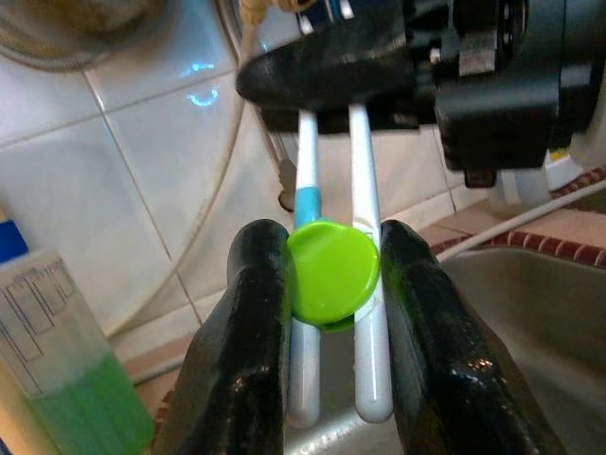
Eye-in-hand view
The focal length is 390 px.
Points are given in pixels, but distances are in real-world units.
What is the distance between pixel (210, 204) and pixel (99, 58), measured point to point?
About 7.6 inches apart.
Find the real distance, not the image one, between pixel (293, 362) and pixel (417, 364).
They're about 1.2 inches apart.
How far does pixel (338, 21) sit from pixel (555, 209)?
I'd say 16.5 inches.
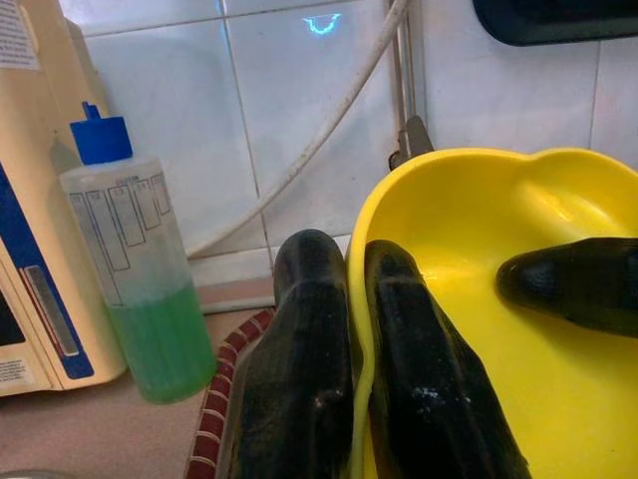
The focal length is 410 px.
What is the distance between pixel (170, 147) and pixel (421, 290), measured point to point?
About 15.4 inches apart.
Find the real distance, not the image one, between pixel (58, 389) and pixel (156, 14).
They're about 13.1 inches apart.
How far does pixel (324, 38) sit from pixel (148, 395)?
I'd say 13.8 inches.
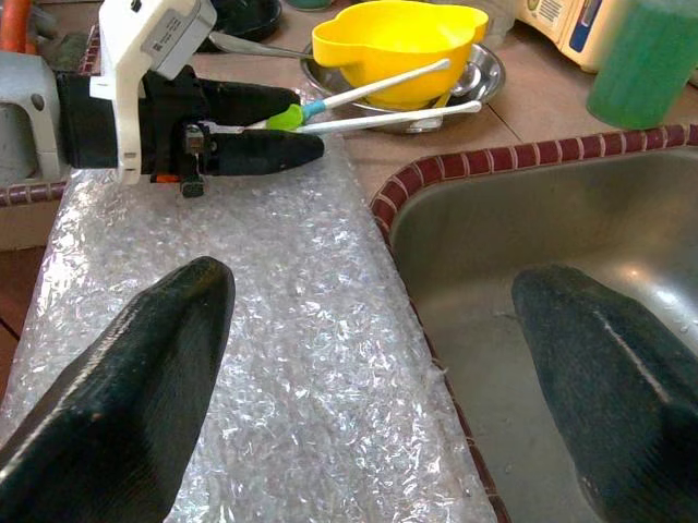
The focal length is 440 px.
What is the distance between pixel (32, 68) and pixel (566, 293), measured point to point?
About 9.6 inches apart.
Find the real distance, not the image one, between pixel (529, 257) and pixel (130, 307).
They're about 15.1 inches apart.
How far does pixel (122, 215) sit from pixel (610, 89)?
I'd say 14.1 inches.
